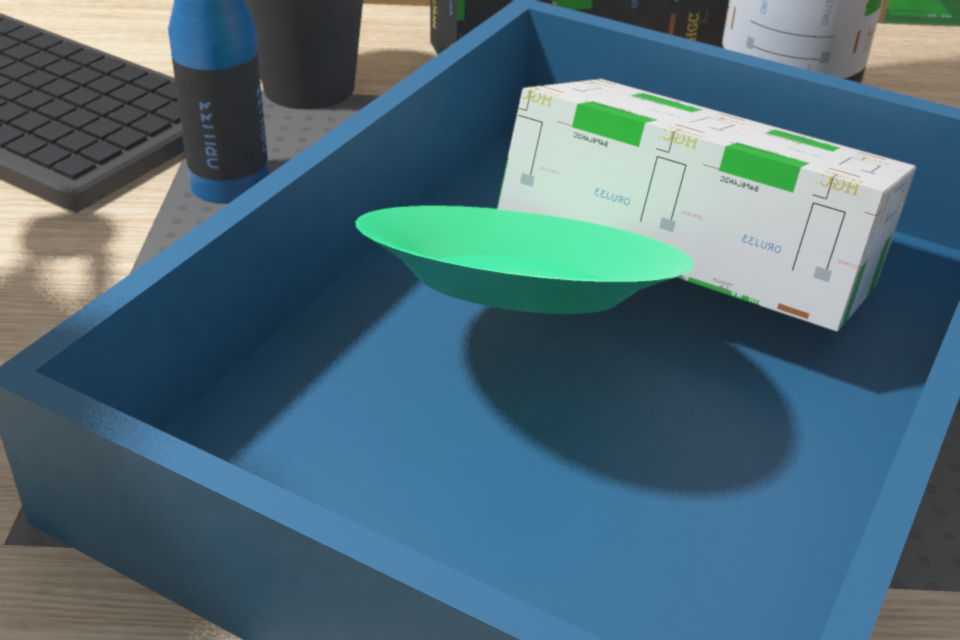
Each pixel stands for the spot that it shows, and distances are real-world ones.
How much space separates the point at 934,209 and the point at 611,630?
321 mm

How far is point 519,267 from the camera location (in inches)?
20.15

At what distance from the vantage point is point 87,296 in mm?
574

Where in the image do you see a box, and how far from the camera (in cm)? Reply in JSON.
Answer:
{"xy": [712, 193], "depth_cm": 52.0}

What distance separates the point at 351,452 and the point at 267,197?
0.384ft

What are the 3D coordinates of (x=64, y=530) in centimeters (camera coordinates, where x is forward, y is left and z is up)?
(44.5, 15.8, -8.0)

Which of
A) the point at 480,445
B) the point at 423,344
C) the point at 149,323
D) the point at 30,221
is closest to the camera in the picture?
the point at 149,323

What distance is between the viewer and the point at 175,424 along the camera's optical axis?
500mm

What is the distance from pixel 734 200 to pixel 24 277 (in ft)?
1.14

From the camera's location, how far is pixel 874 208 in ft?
1.61

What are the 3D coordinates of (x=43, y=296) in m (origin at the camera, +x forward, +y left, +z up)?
(0.573, 0.213, 0.011)

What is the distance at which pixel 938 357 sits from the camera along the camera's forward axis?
43.7cm

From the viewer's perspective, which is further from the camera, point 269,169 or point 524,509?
point 269,169

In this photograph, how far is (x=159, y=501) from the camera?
395 millimetres

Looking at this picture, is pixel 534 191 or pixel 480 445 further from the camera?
pixel 534 191

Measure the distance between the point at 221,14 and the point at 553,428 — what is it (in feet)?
0.87

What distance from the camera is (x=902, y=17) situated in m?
2.68

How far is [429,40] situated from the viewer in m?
0.81
